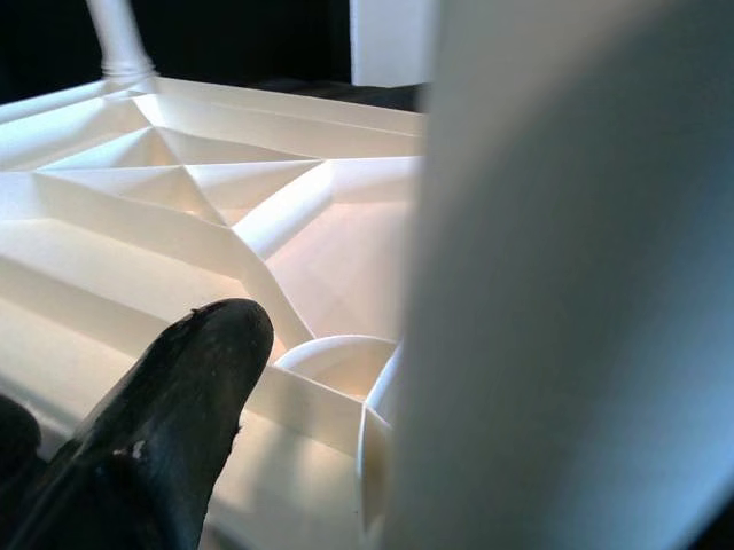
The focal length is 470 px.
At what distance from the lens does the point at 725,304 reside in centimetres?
8.5

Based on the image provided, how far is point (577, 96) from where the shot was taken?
10.5 centimetres

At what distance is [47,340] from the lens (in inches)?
6.46

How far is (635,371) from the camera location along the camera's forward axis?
0.282 ft

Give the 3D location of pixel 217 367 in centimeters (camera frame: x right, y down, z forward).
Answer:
(-2.4, 1.6, 7.4)

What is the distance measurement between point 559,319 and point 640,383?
0.062 ft

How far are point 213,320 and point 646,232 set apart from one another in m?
0.083

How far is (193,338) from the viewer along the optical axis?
7.0cm

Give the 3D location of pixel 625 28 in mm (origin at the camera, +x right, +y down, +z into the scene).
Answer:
(57, -54, 102)

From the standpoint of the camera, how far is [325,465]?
0.399 feet

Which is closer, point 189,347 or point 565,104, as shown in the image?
point 189,347

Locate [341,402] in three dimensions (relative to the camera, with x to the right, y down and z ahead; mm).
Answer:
(-7, 37, 129)

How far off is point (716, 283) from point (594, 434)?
3.6 centimetres

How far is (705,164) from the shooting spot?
0.088m

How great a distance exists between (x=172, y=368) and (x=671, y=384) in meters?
0.085

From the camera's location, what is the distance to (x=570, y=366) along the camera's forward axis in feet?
0.304

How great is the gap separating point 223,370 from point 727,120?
0.338 ft

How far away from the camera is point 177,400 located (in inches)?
2.61

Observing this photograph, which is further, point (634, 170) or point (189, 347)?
point (634, 170)
